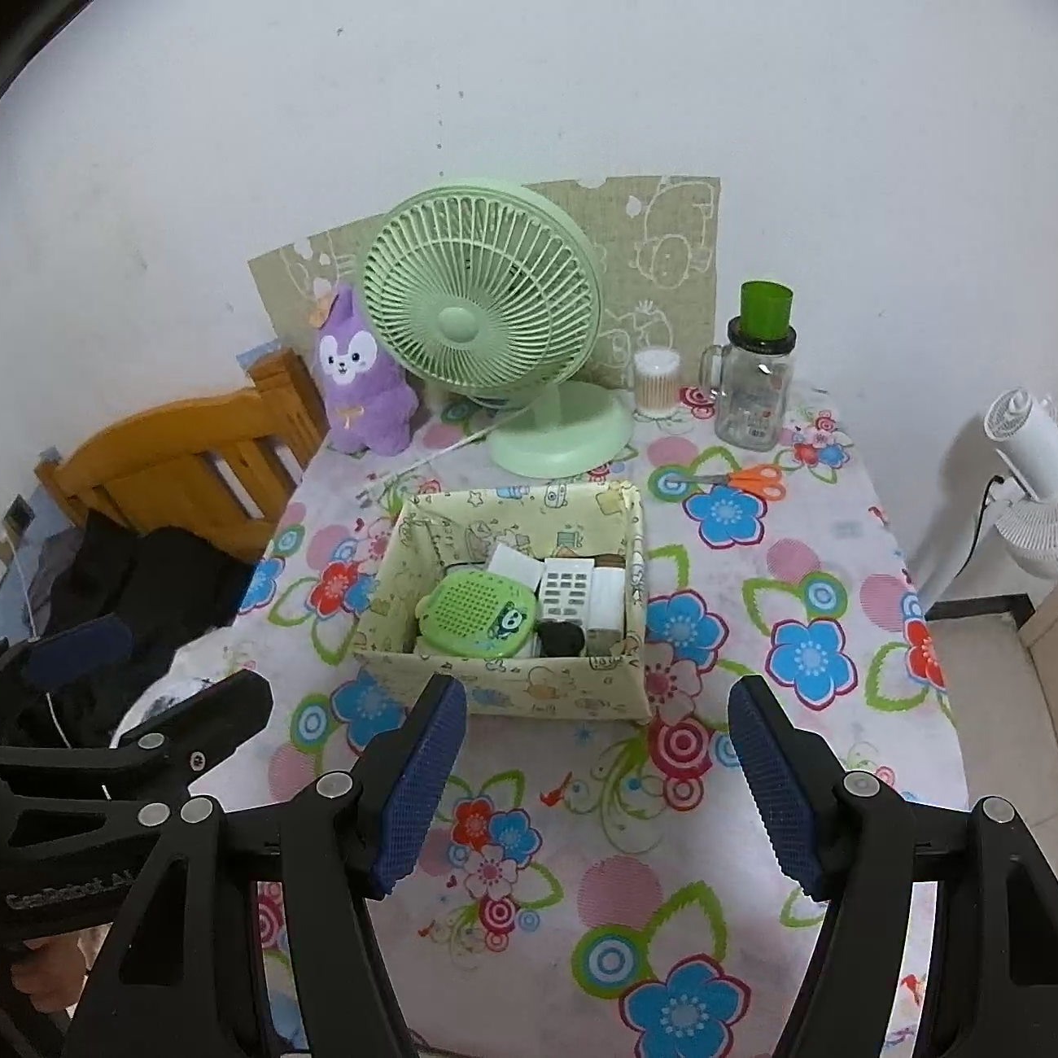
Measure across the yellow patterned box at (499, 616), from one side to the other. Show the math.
Actual span ≈ 17.5 cm
Edges: (496, 489), (502, 714)
Apparent span = √((502 − 496)² + (714 − 489)²) = 225 px
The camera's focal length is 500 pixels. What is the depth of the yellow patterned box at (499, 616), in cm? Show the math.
Depth = focal length × actual span / apparent span = 500 × 17.5 / 225 = 38.9 cm
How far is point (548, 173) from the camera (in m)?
0.426
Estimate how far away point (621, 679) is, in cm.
30.1
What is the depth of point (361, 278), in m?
0.354
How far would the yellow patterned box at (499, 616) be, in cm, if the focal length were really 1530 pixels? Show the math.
Depth = focal length × actual span / apparent span = 1530 × 17.5 / 225 = 119.0 cm
